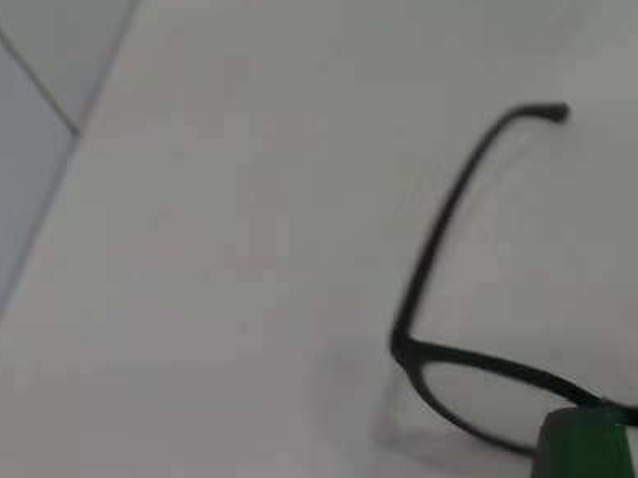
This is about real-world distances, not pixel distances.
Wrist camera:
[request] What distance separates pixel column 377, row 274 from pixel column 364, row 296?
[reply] Estimated: 1.0 cm.
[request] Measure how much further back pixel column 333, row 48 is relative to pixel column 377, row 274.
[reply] by 8.4 cm
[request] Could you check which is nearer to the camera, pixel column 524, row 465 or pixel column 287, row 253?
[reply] Should be pixel column 524, row 465.
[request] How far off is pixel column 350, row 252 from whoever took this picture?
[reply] That's 37.5 cm.
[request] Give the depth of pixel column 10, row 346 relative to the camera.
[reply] 40.3 cm or so.
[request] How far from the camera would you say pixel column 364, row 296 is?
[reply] I'd estimate 36.1 cm.
